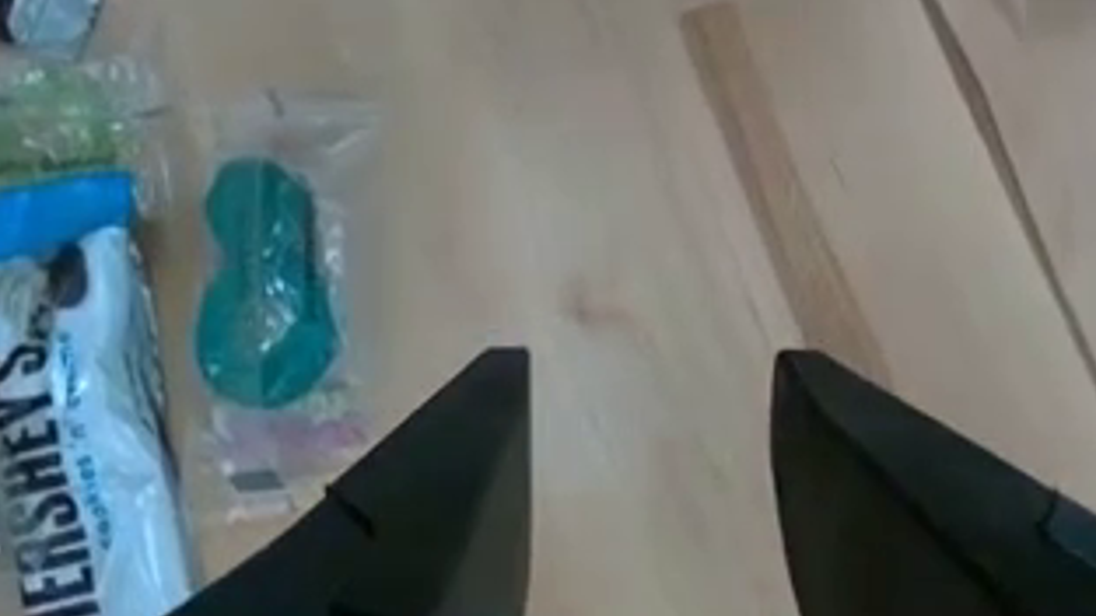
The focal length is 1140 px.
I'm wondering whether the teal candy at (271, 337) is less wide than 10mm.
No.
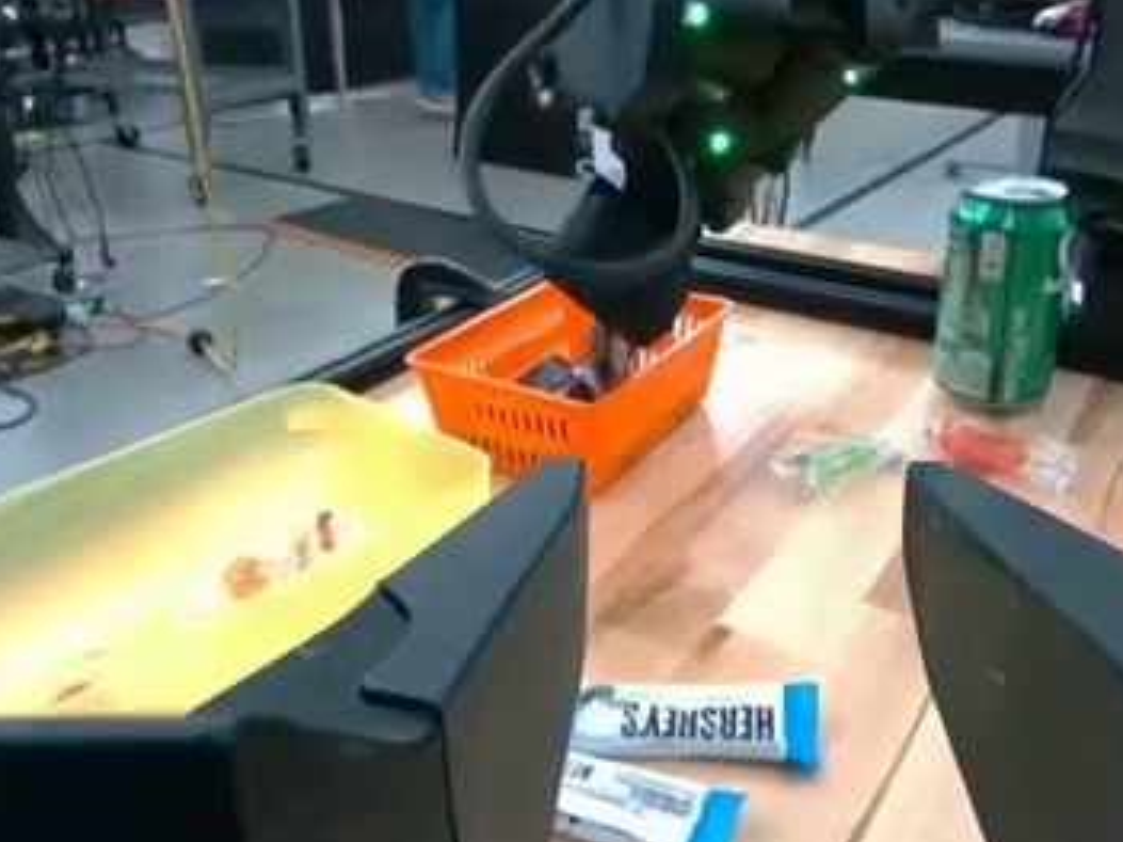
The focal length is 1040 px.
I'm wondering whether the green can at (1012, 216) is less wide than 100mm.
Yes.
